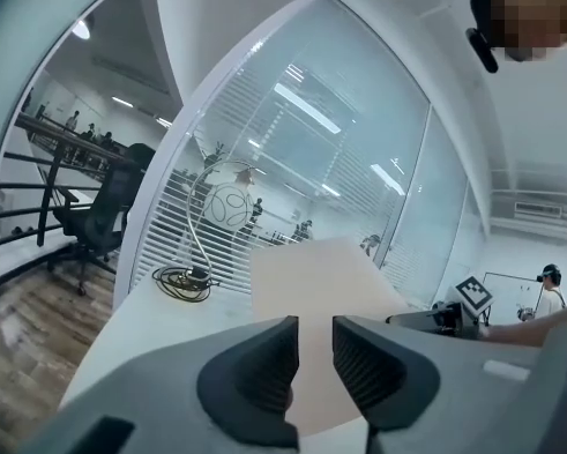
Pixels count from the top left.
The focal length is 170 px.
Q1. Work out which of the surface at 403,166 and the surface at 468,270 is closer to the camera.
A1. The surface at 403,166 is in front.

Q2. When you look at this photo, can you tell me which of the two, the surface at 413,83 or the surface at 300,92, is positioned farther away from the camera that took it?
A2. The farther one is the surface at 413,83.

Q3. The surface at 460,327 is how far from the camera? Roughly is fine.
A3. Estimated at 14 centimeters.

